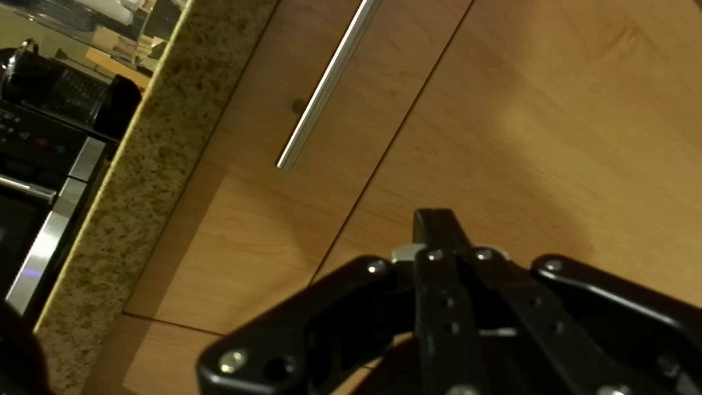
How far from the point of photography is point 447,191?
1.215 ft

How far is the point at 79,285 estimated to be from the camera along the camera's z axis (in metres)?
0.258

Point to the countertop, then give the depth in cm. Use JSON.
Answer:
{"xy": [166, 141], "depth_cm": 24.7}

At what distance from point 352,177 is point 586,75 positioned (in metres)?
0.233

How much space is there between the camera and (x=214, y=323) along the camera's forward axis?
0.339m

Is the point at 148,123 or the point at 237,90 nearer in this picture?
the point at 148,123

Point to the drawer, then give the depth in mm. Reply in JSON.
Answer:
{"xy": [334, 153], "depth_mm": 317}

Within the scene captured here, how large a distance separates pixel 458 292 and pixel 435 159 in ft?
0.858

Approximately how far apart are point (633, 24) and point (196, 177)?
39.0 centimetres

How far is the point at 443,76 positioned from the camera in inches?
12.78

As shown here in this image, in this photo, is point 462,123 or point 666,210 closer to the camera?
point 462,123

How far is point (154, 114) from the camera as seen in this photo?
239 mm

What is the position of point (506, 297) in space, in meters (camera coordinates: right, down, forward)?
(0.036, 0.023, 0.099)

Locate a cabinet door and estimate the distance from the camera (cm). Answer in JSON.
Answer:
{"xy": [567, 129], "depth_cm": 39.2}

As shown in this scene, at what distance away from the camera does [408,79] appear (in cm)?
31.5

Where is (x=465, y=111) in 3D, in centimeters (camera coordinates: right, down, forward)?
(9.3, -7.0, 34.4)

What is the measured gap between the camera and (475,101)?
344 mm

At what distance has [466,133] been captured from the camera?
13.90 inches

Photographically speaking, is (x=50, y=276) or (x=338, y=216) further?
(x=50, y=276)

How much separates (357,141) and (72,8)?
0.521 m
